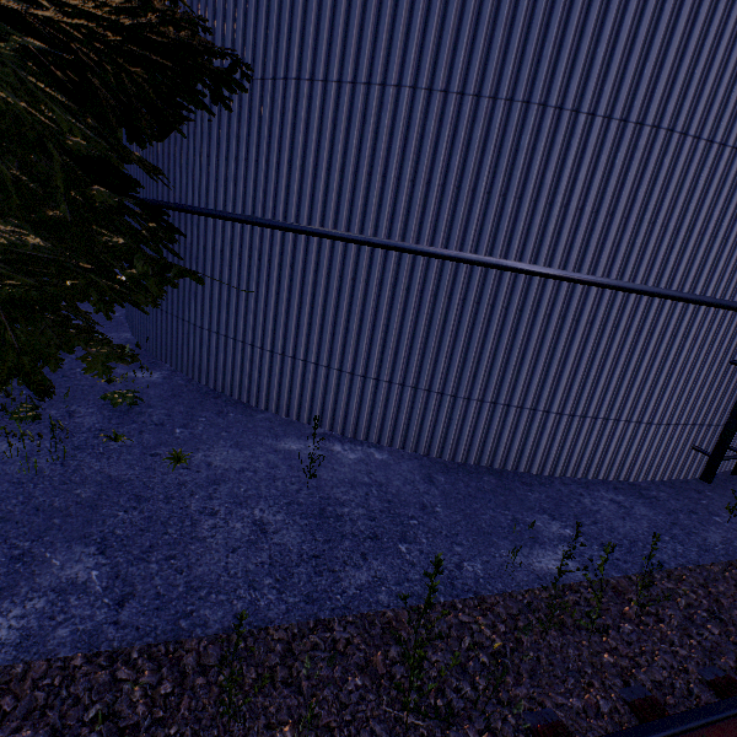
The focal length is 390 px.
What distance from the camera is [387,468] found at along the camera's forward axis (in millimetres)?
5209

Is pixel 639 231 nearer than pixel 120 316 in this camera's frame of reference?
Yes

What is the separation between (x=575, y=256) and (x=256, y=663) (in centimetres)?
514

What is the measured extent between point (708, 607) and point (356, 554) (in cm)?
329

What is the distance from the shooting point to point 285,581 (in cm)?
330

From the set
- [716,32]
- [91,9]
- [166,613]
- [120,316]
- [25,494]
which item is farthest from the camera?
[120,316]

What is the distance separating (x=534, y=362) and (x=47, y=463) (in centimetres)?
581

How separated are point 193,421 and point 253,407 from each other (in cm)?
98

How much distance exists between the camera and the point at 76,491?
3.90 metres

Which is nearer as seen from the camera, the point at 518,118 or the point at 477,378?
the point at 518,118

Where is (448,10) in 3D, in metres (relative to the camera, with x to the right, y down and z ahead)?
(0.87, -3.89, 4.22)

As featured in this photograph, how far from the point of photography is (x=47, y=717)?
2.14 metres

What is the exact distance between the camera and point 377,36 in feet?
14.6

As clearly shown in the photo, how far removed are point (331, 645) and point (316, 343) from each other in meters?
3.72

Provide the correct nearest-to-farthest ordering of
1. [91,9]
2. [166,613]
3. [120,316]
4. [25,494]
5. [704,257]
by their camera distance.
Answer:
1. [166,613]
2. [91,9]
3. [25,494]
4. [704,257]
5. [120,316]

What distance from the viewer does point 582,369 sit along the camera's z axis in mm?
5221

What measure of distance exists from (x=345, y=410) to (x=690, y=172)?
17.1 ft

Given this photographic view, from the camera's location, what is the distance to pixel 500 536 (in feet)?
14.0

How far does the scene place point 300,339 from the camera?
226 inches

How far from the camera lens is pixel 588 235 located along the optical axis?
470 centimetres

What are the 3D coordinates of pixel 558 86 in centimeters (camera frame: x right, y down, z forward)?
(208, -310, 425)

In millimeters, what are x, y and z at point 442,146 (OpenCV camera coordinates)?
(875, -2611, 4586)

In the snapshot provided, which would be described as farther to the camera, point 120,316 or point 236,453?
point 120,316
